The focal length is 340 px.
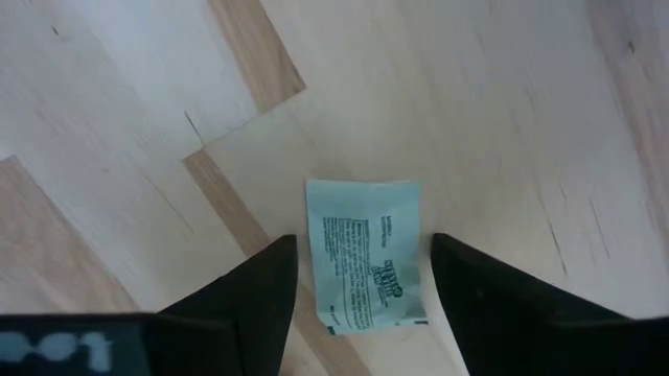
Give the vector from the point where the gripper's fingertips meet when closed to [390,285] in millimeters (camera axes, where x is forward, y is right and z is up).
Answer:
(-9, 6, -9)

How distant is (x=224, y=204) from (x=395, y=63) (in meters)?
0.058

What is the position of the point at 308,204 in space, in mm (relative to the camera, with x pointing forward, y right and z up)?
(93, -8, -3)

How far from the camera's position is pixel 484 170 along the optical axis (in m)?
0.090

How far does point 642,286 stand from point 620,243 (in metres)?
0.018

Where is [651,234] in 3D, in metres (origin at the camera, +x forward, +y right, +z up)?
(0.096, 0.090, -0.012)

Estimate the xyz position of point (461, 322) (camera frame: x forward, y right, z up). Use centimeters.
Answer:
(8.7, 3.2, -3.4)

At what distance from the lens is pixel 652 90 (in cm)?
8.3

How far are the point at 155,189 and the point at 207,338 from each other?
60 millimetres

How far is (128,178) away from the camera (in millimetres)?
92

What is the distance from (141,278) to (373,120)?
82 mm

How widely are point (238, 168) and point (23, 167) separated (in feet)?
0.194

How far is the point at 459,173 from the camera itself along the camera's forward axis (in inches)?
3.55

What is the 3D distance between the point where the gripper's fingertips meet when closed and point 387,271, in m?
0.012

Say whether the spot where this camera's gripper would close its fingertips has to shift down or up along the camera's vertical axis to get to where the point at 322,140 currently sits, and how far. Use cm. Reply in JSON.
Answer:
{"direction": "up", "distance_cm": 3.2}

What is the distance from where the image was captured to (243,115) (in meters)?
0.086

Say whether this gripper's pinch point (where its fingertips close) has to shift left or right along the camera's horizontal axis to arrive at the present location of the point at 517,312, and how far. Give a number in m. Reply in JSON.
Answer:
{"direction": "right", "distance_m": 0.025}

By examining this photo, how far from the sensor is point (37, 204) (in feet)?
0.308

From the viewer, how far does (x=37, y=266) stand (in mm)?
100

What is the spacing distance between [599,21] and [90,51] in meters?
0.123

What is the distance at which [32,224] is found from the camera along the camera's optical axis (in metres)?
0.096

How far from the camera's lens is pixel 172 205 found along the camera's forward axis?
0.094m
